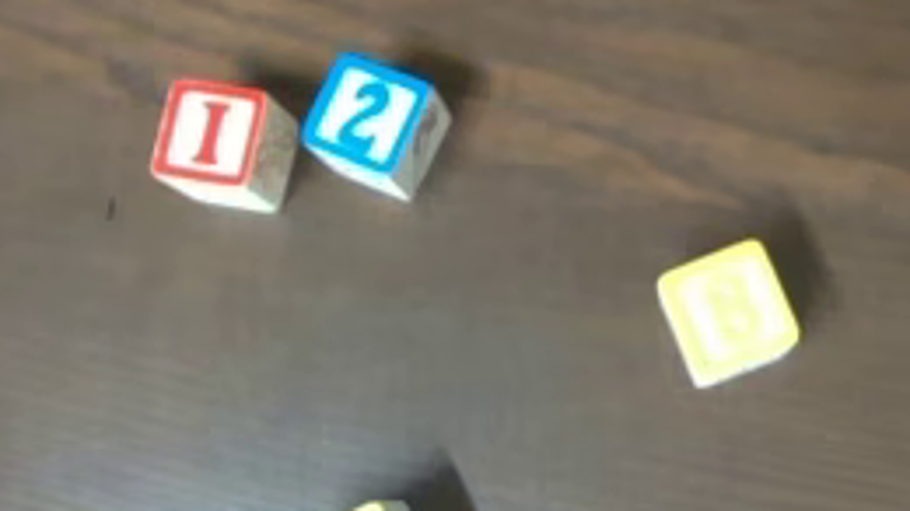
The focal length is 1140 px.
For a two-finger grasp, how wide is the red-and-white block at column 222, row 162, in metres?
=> roughly 0.038 metres
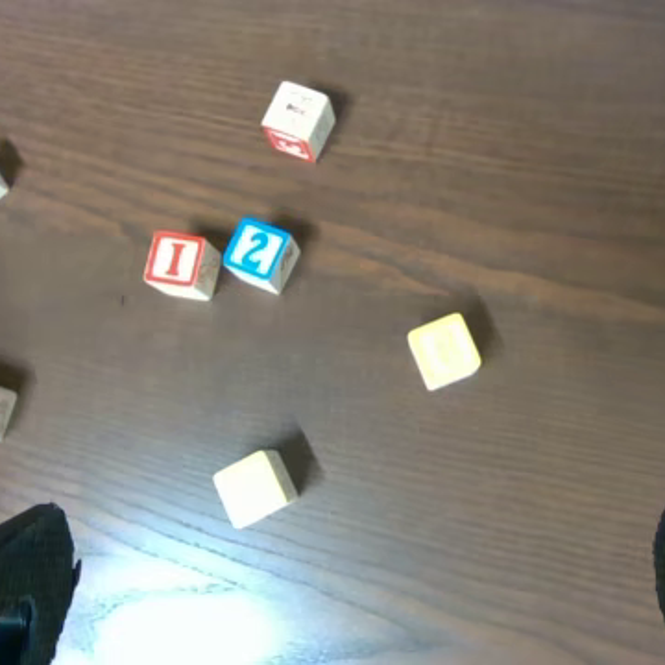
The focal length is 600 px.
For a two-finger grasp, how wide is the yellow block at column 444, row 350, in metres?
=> roughly 0.029 metres
